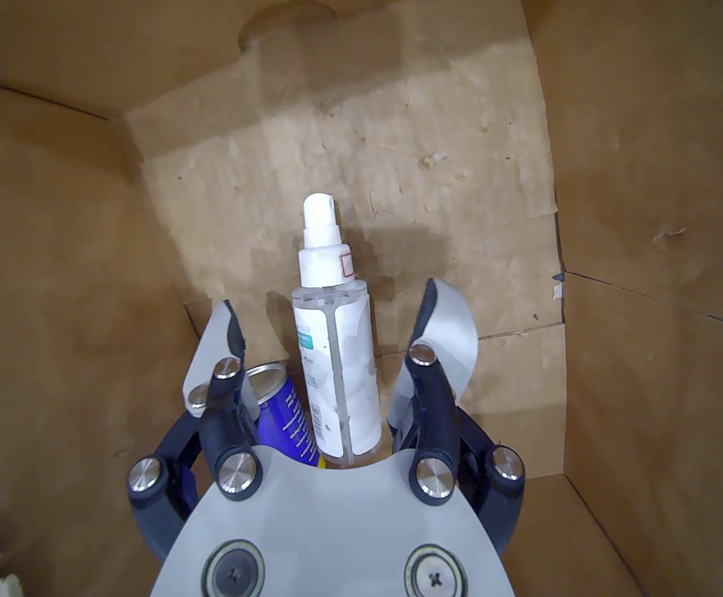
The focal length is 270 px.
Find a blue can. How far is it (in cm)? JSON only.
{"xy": [284, 429], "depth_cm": 16.8}
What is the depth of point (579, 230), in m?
0.124
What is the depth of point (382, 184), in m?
0.146
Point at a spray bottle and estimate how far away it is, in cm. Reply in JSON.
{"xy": [332, 316], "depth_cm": 12.6}
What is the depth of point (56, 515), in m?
0.106
